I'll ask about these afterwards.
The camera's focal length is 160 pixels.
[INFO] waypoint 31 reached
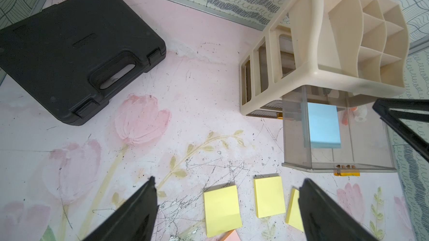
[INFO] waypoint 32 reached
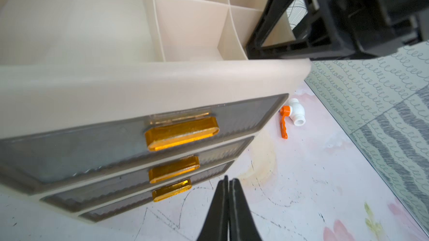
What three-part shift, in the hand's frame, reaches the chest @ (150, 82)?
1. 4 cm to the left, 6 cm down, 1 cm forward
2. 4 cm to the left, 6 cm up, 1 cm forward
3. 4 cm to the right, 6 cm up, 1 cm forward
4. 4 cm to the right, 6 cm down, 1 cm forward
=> 2. 4 cm to the left, 6 cm up, 1 cm forward
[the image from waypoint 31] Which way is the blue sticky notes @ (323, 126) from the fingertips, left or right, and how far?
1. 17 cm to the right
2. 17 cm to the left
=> 1. 17 cm to the right
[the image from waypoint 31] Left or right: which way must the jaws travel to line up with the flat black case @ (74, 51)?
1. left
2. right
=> 1. left
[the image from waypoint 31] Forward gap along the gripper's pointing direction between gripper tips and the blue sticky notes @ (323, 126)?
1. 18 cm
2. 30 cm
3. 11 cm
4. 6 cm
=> 1. 18 cm
